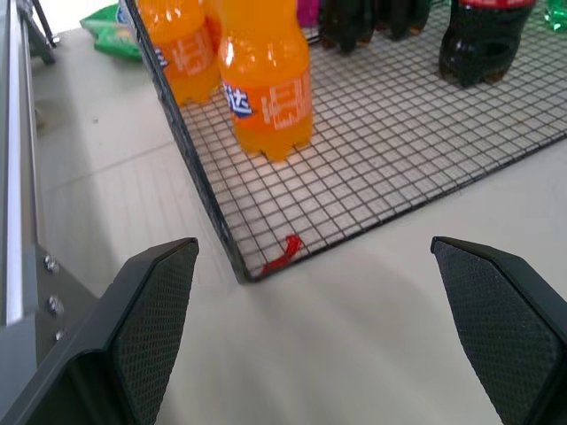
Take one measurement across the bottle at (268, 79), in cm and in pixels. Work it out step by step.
Real size ≈ 5.7 cm
Opposite edges: (222, 82), (309, 77)
Size in the image = √((309 − 222)² + (82 − 77)²) = 87 px
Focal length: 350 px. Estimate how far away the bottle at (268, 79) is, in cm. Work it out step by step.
Distance from the camera = focal length × real size ÷ size in the image = 350 × 5.7 ÷ 87 = 22.9 cm
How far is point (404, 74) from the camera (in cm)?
33.5
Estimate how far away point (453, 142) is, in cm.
26.5
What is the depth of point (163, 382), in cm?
7.5
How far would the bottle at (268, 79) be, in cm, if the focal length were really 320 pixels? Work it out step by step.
Distance from the camera = focal length × real size ÷ size in the image = 320 × 5.7 ÷ 87 = 21.0 cm
